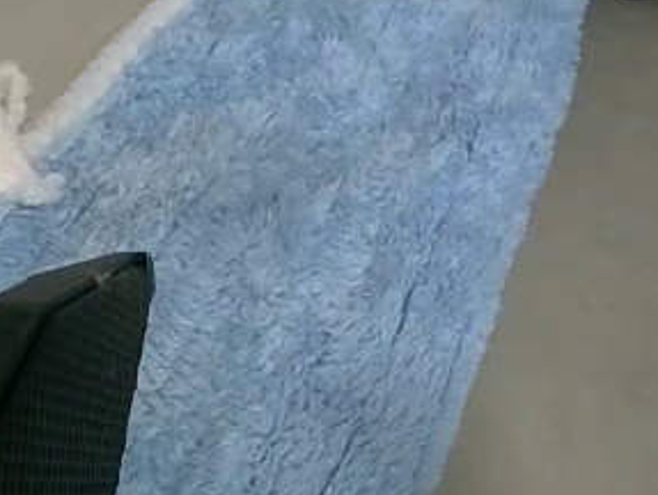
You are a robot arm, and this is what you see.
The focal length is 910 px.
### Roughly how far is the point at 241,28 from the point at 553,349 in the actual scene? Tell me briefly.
Roughly 104 mm in a straight line.

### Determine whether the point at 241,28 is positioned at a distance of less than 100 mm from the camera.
No.

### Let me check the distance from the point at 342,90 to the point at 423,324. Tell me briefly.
roughly 67 mm

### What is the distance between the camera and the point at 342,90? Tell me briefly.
208 mm.

